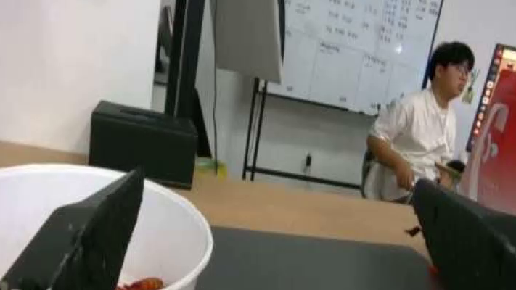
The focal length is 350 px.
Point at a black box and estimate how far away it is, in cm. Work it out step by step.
Pixel: (130, 137)
Endpoints: (90, 133), (194, 156)
Apparent size = √((194 - 90)² + (156 - 133)²) = 107 px
Actual size ≈ 19.8 cm
Distance from the camera = focal length × actual size / apparent size = 350 × 19.8 / 107 = 64.8 cm
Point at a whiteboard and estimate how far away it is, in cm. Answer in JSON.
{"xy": [363, 14], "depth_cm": 298.9}
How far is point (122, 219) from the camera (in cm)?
11.4
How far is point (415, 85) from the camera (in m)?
3.274
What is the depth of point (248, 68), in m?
1.999
